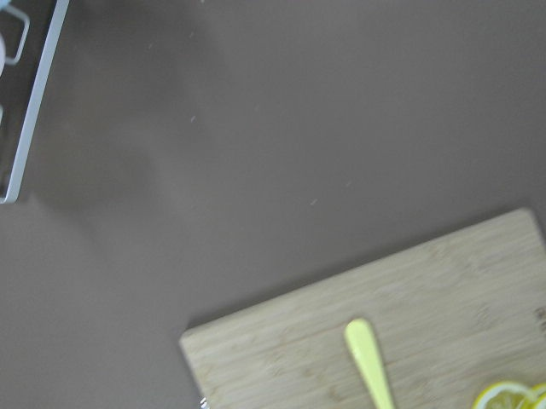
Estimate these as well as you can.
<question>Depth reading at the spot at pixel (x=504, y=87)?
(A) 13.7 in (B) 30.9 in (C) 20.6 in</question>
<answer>A</answer>
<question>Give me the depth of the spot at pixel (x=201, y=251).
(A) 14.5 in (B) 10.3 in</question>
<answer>A</answer>
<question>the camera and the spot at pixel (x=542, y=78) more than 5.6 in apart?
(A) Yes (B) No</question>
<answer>A</answer>
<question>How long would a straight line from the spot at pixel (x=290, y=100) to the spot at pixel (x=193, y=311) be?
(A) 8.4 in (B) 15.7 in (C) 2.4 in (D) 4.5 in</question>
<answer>A</answer>
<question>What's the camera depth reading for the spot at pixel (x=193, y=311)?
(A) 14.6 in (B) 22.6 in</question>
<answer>A</answer>
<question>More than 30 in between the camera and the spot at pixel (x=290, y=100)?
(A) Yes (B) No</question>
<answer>B</answer>
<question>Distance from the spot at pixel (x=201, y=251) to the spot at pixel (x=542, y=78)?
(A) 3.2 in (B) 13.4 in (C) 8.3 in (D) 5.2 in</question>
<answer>B</answer>
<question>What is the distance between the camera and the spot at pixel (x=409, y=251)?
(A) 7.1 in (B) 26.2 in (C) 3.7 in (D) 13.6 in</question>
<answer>D</answer>
